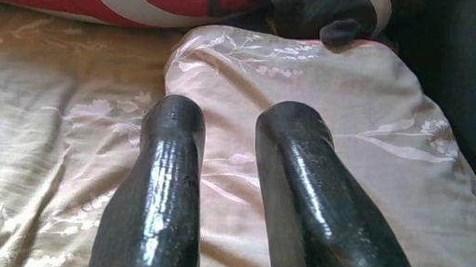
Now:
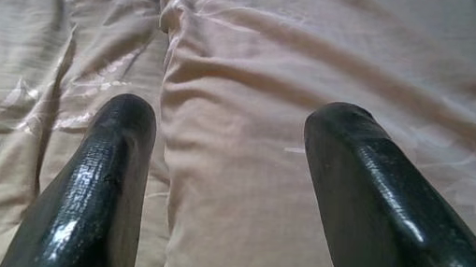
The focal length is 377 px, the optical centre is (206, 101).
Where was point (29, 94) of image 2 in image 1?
[6, 226]
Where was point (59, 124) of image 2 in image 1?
[30, 265]
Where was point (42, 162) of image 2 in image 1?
out of view
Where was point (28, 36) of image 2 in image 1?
[18, 157]
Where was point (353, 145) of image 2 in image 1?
on the gripper
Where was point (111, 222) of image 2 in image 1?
on the gripper
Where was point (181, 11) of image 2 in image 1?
hidden
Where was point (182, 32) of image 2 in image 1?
hidden
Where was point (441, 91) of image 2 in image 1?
out of view
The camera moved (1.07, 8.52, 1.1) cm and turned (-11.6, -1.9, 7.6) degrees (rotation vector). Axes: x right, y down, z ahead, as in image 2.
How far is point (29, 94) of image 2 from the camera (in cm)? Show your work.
In image 1: (6, 226)
Lens distortion: small
With the camera's turn undone = (6, 226) rotated by (11.6, 1.9, -7.6) degrees = (43, 167)
Shift in y = 167 - 94 = 73 px
Pixels from centre = 167 - 101 = 66 px
Depth = (focal length * move down - pixels from centre * move ahead) / shift = (377 * 8.52 - 66 * 1.1) / 73 = (3212.04 - 72.6) / 73 = 3139.44 / 73 = 43.0 cm
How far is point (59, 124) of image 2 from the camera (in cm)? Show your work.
In image 1: (30, 265)
Lens distortion: small
With the camera's turn undone = (30, 265) rotated by (11.6, 1.9, -7.6) degrees = (73, 198)
Shift in y = 198 - 124 = 74 px
Pixels from centre = 198 - 101 = 97 px
Depth = (focal length * move down - pixels from centre * move ahead) / shift = (377 * 8.52 - 97 * 1.1) / 74 = (3212.04 - 106.7) / 74 = 3105.34 / 74 = 42.0 cm
